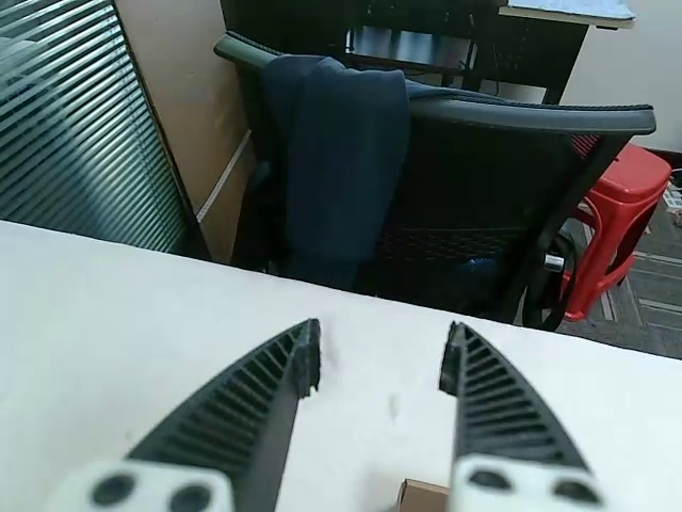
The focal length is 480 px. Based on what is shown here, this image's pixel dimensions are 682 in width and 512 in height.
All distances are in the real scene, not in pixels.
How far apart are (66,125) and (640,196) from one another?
1.275m

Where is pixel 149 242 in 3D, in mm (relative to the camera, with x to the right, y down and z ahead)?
(-527, -36, 1264)

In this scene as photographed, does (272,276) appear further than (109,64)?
No

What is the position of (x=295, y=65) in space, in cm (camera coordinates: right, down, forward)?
(-5.4, -18.8, 47.6)

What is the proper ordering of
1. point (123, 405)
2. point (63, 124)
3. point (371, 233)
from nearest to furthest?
point (123, 405), point (371, 233), point (63, 124)

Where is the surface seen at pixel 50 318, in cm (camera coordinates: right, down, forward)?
(-29.9, 6.2, 48.0)

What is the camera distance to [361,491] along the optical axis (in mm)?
380

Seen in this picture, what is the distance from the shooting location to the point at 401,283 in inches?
32.89

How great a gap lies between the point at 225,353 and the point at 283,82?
278mm

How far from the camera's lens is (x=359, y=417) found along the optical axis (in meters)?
0.423

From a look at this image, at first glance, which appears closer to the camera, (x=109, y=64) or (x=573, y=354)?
(x=573, y=354)

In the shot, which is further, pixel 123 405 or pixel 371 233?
pixel 371 233

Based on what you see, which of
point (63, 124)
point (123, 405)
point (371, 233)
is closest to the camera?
point (123, 405)

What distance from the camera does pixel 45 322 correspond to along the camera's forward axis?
1.563 ft

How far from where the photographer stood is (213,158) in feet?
5.227

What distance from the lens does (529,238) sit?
2.591ft

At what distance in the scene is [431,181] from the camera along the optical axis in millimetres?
660

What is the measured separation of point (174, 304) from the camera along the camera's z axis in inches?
19.70

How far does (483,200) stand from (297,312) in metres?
0.363

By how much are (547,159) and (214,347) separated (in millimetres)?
477

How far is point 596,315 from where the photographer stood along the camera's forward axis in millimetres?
1530

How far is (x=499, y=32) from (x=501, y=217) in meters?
0.915

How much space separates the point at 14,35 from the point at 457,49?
1149 millimetres
